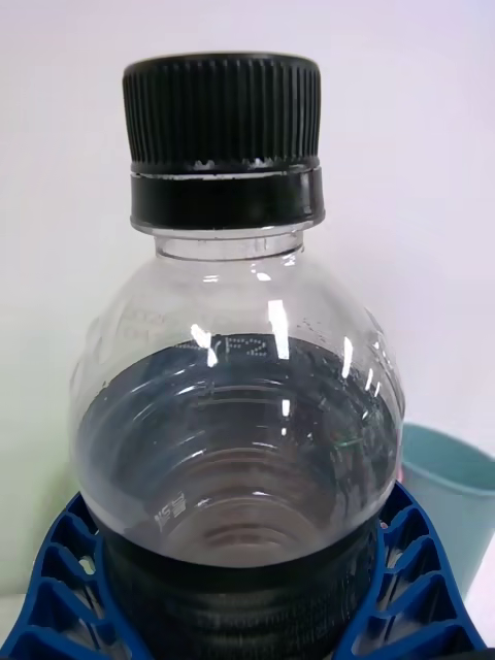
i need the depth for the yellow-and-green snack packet Not in view
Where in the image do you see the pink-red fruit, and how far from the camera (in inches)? No pink-red fruit in this image
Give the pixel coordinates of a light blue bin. (453, 496)
